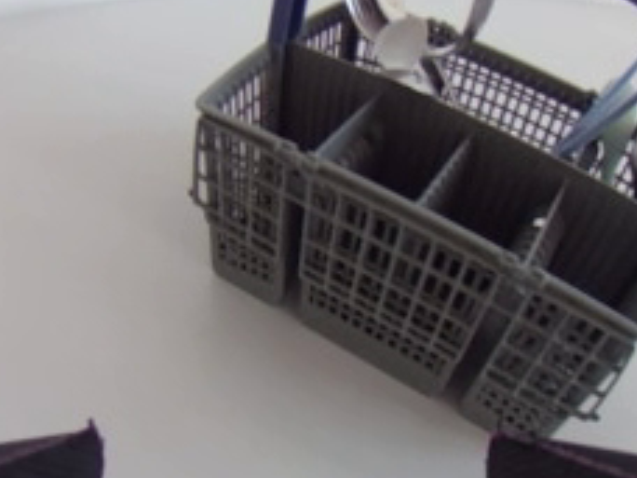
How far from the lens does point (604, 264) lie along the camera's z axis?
294 millimetres

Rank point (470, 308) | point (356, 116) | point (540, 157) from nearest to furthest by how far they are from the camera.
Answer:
point (470, 308) → point (540, 157) → point (356, 116)

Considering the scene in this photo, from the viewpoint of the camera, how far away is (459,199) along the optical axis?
0.33 m

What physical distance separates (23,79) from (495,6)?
0.51m

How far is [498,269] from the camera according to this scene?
248mm

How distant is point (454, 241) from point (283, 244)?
0.305ft

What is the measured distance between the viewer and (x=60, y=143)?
0.43 metres

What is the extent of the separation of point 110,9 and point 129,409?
1.429 ft

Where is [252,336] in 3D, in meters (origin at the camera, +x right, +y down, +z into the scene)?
(-0.035, 0.052, 0.336)

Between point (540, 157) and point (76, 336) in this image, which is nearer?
point (540, 157)

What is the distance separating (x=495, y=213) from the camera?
1.048 ft

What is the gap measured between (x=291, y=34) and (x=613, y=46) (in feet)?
1.66

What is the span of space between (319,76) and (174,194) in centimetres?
13.5

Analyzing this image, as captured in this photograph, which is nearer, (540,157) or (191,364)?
(540,157)

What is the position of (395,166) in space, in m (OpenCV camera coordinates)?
(0.041, -0.039, 0.332)

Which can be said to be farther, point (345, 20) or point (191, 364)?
point (345, 20)

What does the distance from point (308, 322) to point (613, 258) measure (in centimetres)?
16.4

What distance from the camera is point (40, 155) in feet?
1.38

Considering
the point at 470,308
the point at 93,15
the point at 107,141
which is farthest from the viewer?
the point at 93,15

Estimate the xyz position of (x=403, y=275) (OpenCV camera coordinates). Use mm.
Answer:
(38, 16, 283)

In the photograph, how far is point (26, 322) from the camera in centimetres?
32.4

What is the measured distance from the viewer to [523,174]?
300 mm

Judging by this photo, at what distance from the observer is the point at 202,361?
322 millimetres
